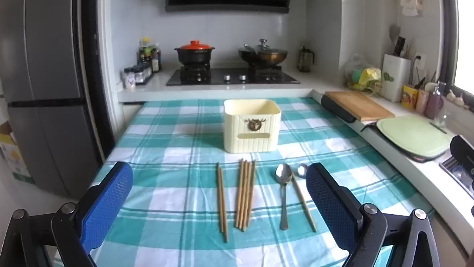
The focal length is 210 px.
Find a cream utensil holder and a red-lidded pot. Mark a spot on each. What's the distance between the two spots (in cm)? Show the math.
Cream utensil holder: pixel (252, 122), depth ≈ 57.1 cm
Red-lidded pot: pixel (192, 54), depth ≈ 118.1 cm
Difference in the image plane ≈ 42.0 cm
Depth difference = 118.1 − 57.1 = 61.0 cm
Distance = √(difference in the image plane² + depth difference²) = √(42.0² + 61.0²) = 74.1 cm
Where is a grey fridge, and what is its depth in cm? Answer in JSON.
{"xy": [41, 75], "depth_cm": 86.1}
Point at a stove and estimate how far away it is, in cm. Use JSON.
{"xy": [189, 75], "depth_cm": 121.4}
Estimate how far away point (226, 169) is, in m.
0.538
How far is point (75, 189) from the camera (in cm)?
113.0
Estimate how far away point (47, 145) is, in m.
1.008
